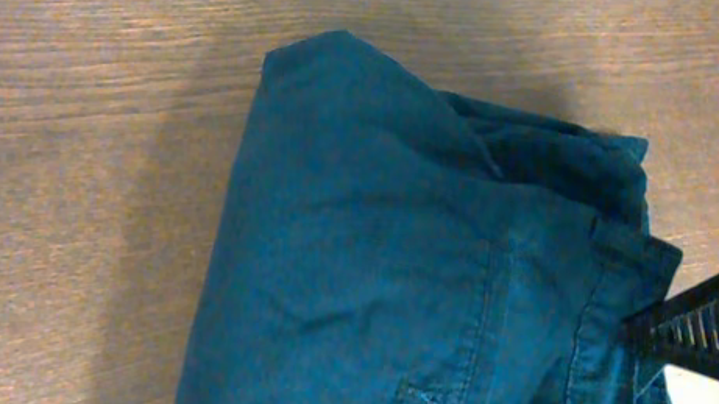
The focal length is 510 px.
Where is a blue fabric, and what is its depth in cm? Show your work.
Pixel: (437, 262)
Endpoints: (203, 290), (665, 290)
Apparent size = 665 - 203 = 462 px
Real size ≈ 23.5 cm
Distance from the camera = focal length × real size / apparent size = 510 × 23.5 / 462 = 25.9 cm
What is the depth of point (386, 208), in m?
0.241
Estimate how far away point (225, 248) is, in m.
0.229
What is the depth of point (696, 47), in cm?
33.4
